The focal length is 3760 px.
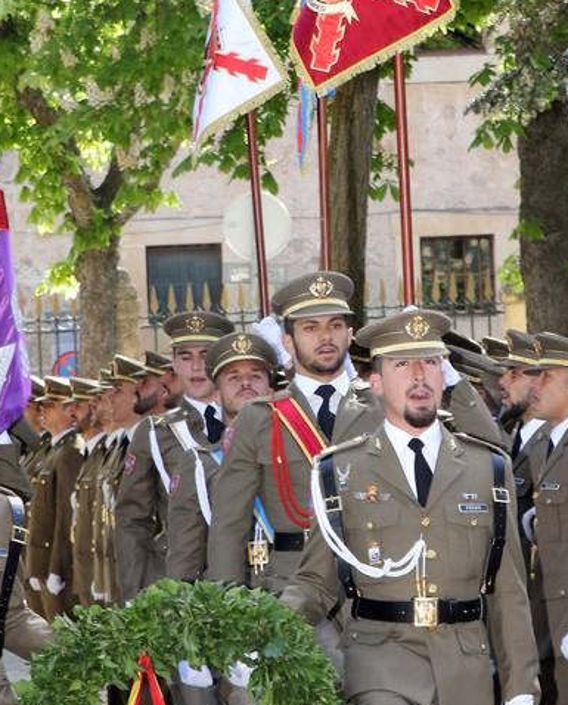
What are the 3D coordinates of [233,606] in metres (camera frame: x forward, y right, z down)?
(11.31, -0.15, 0.77)

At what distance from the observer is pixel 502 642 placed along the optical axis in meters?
11.6

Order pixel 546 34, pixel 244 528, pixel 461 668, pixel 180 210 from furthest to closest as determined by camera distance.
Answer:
pixel 180 210, pixel 546 34, pixel 244 528, pixel 461 668

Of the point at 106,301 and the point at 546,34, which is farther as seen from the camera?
the point at 106,301

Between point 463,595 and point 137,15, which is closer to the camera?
point 463,595

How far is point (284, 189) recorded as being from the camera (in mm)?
55315

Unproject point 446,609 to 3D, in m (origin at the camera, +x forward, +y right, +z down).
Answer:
(11.52, 0.50, 0.79)

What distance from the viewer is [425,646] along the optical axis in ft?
37.6

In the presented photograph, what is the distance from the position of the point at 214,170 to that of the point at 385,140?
10.3m

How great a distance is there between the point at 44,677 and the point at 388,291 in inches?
1663

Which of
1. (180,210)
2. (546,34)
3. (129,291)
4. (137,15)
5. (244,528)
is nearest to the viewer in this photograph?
(244,528)

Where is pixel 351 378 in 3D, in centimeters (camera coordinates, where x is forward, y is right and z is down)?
(1484, 27, 10)

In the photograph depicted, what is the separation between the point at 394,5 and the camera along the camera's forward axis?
1769 cm

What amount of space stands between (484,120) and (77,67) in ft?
10.7

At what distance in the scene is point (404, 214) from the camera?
49.9ft

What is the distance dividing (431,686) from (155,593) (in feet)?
2.90

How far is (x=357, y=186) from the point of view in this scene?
1007 inches

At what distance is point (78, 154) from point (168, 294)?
14.0 meters

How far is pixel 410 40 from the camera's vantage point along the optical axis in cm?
1756

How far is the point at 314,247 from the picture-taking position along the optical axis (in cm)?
5530

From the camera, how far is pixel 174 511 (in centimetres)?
1666

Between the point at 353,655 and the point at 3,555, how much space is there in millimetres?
1156

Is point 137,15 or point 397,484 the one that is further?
point 137,15
